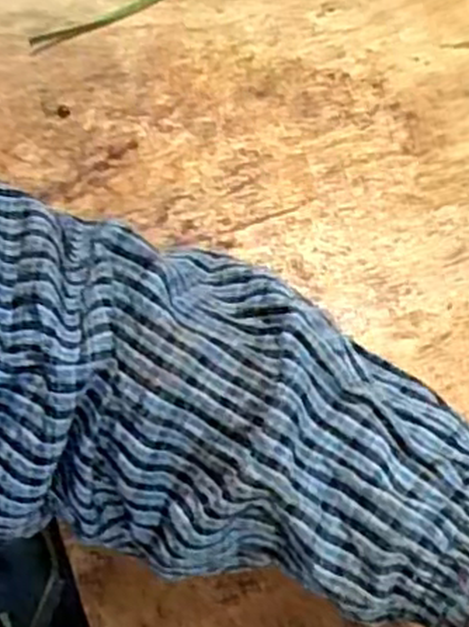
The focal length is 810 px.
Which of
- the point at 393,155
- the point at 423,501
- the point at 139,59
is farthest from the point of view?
the point at 139,59

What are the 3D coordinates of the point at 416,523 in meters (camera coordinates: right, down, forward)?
(0.054, 0.062, 0.234)

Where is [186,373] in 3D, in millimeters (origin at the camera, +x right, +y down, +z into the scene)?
(-15, 19, 256)

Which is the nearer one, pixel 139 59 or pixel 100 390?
pixel 100 390

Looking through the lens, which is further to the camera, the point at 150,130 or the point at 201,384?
the point at 150,130

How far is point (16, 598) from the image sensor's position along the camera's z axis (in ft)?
1.490

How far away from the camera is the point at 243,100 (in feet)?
1.761

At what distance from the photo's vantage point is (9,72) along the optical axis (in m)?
0.567

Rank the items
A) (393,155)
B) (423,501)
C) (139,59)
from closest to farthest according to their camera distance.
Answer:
(423,501)
(393,155)
(139,59)

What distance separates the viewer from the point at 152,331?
260 millimetres

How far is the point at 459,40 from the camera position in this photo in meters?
0.560

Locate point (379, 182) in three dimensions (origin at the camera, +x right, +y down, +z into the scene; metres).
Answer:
(0.088, -0.079, 0.490)

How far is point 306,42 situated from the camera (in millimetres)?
567

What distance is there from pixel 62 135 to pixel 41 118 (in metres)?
0.022

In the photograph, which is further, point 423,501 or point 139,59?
point 139,59

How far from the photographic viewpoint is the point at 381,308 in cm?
43.8

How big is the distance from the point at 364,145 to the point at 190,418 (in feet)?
0.987

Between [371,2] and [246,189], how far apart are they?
0.197 metres

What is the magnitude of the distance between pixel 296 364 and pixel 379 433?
3.4cm

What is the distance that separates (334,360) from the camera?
0.255 metres

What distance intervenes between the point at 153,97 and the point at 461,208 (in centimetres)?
21.4

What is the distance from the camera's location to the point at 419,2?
579mm

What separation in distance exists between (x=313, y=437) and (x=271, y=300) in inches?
1.97
